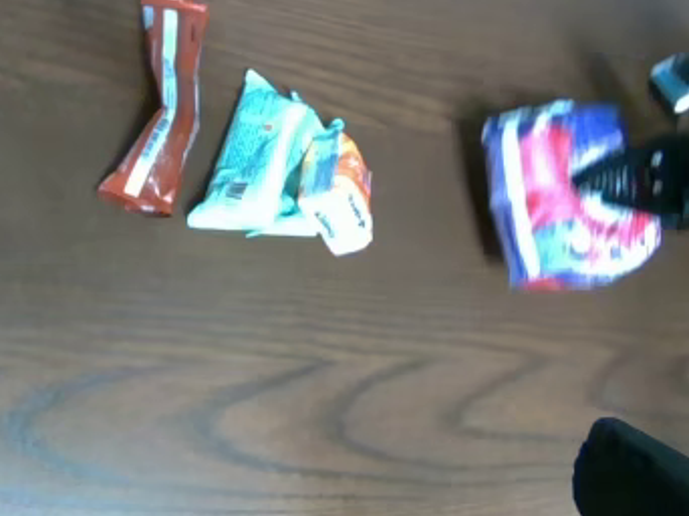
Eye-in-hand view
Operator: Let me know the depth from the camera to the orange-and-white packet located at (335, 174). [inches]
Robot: 17.0
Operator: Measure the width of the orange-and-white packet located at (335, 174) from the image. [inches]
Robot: 1.9
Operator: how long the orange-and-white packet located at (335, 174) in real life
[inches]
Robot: 3.7
